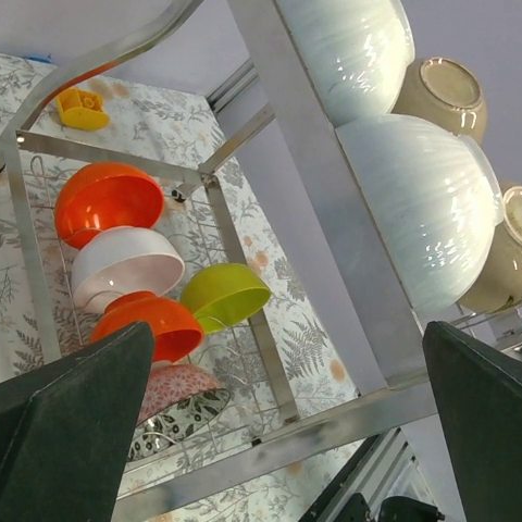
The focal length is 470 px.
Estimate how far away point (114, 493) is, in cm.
11.8
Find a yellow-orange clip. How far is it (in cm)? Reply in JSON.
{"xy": [82, 107], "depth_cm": 59.5}
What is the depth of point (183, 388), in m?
0.393
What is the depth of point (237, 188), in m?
0.855
